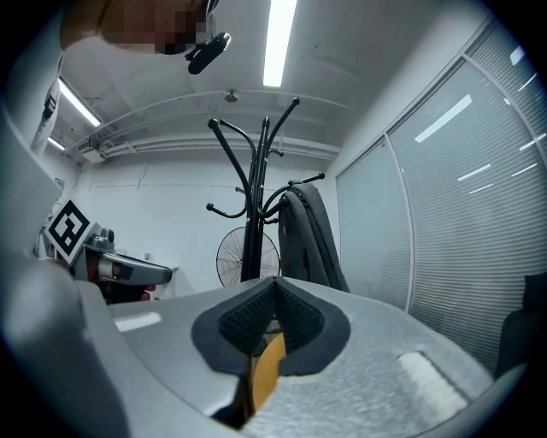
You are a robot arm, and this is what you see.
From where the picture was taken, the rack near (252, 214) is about 13.0 inches away.
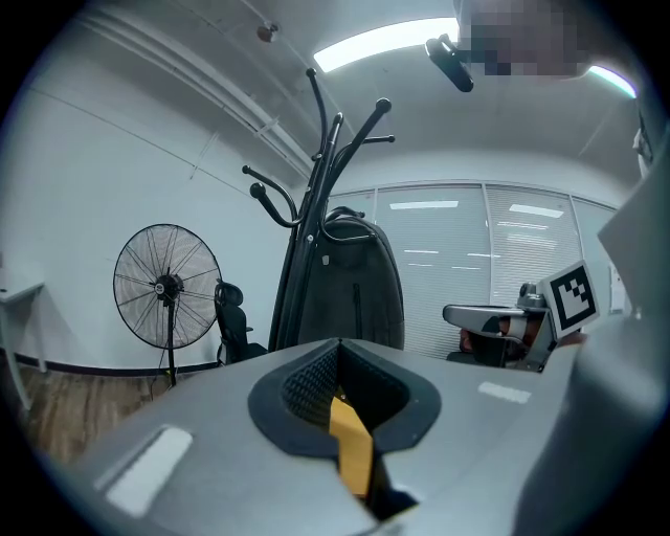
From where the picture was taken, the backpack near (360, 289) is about 13.8 inches away.
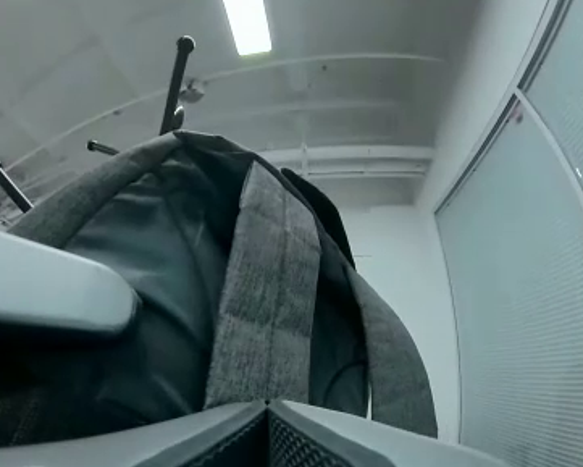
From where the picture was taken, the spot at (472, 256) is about 50.1 inches away.
